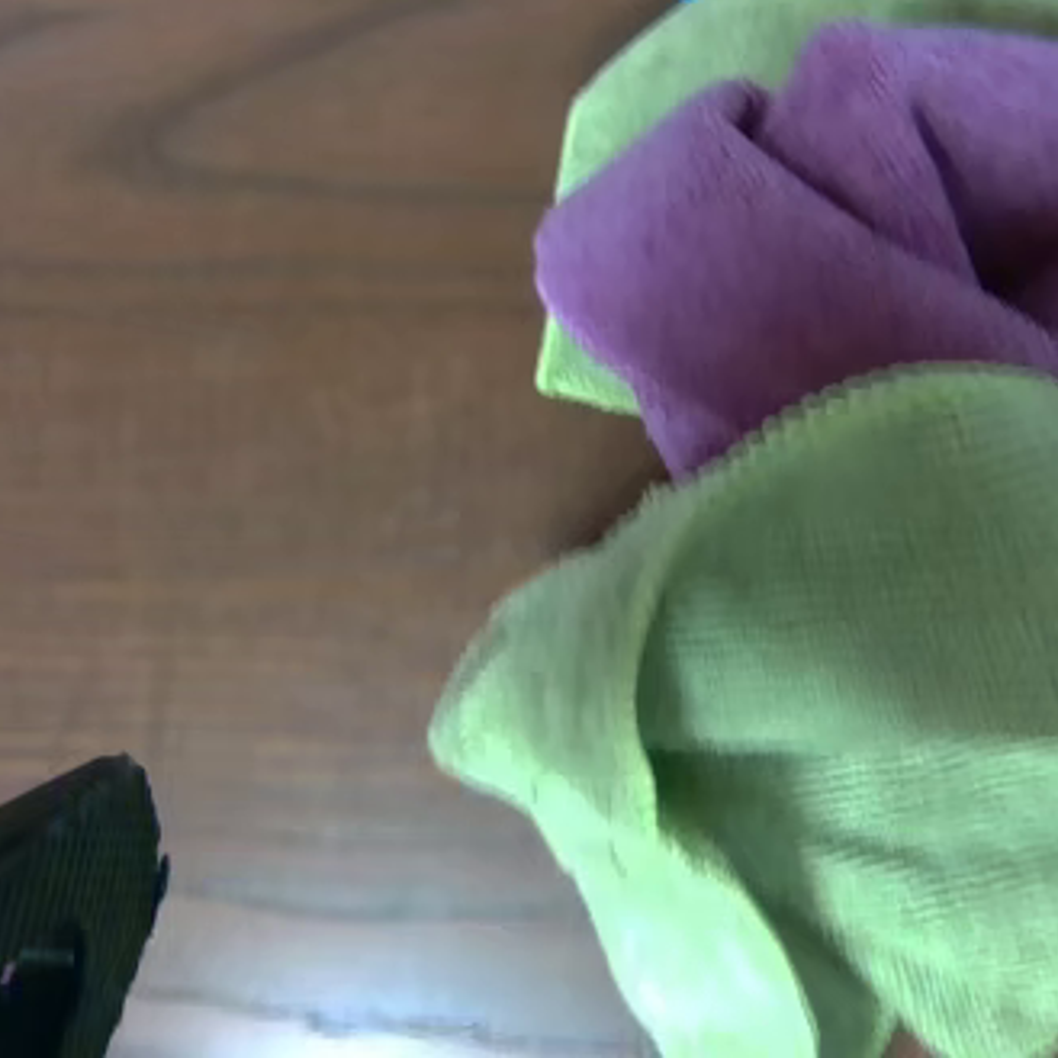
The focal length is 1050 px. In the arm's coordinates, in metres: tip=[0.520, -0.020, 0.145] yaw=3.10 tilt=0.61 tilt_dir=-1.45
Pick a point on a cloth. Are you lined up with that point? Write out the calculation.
Cloth: at (898, 847)
Going straight down, the gripper lands at: (711, 765)
Error right in the image ~ 0.034 m
Error up in the image ~ -0.016 m
Image right, in the arm's axes = (cos(yaw), sin(yaw)) = (cos(3.10), sin(3.10)) = (-0.999, 0.042)
Image up, in the arm's axes = (-sin(yaw), cos(yaw)) = (-0.042, -0.999)
Move = error right * image right + error up * image up = 0.034 * (-0.999, 0.042) + (-0.016) * (-0.042, -0.999) = (-0.033, 0.017) m
Target = tip + move = (0.520, -0.020) + (-0.033, 0.017) = (0.487, -0.003) m
Distance to move = sqrt((-0.033)**2 + 0.017**2) = 0.037 m
Lined up (within 0.02 m)? 0.037 >= 0.02, so no
